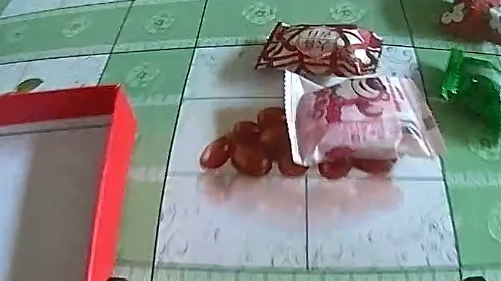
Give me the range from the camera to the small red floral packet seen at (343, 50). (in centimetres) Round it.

22 centimetres.

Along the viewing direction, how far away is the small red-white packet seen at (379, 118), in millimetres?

201 millimetres.

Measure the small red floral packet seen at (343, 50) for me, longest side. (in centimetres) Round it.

7 centimetres.

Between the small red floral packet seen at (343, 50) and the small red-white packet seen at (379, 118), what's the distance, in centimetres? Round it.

5 centimetres.

